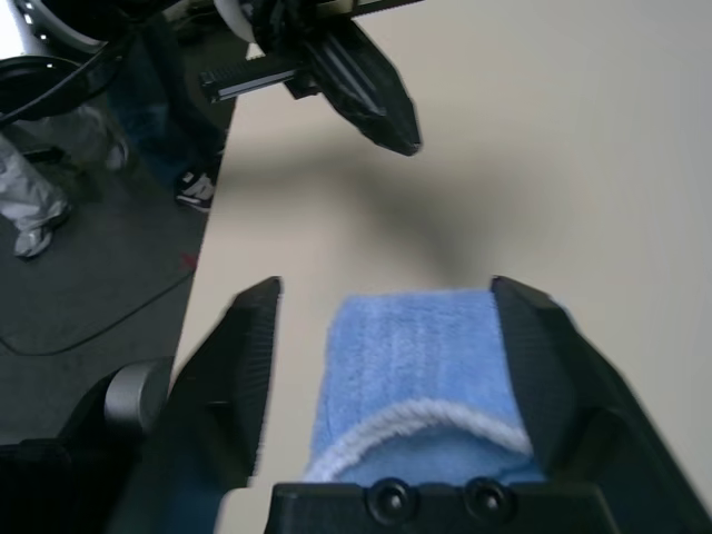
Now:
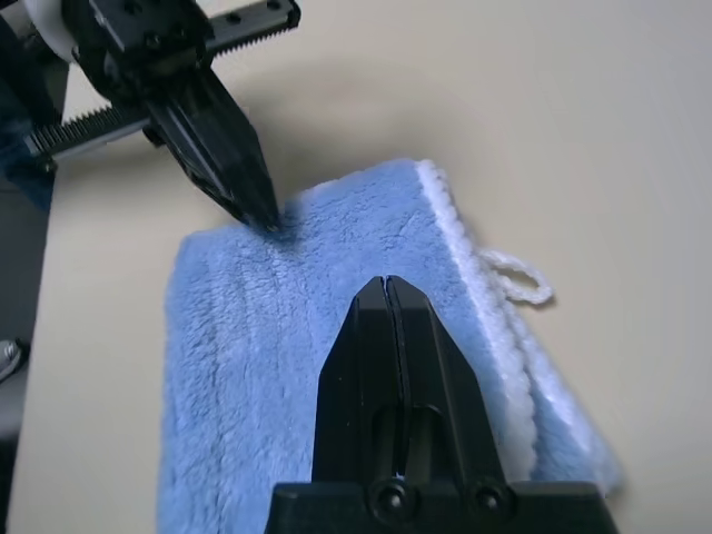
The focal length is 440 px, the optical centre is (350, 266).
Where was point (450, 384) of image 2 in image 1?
on the gripper
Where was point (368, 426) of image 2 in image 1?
on the gripper
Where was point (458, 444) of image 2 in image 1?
on the gripper
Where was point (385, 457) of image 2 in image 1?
on the gripper
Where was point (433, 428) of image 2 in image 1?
on the gripper
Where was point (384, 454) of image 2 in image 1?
on the gripper
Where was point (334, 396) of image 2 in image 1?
on the gripper
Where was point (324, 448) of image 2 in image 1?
on the gripper
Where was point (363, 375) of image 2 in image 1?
on the gripper
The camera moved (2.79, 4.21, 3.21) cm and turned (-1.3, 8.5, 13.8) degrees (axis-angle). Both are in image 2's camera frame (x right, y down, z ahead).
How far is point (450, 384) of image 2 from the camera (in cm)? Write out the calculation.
In image 1: it moves with the camera, so can't triangulate
Estimated depth ≈ 8.4 cm
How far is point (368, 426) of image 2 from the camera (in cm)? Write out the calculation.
In image 1: it moves with the camera, so can't triangulate
Estimated depth ≈ 7.7 cm
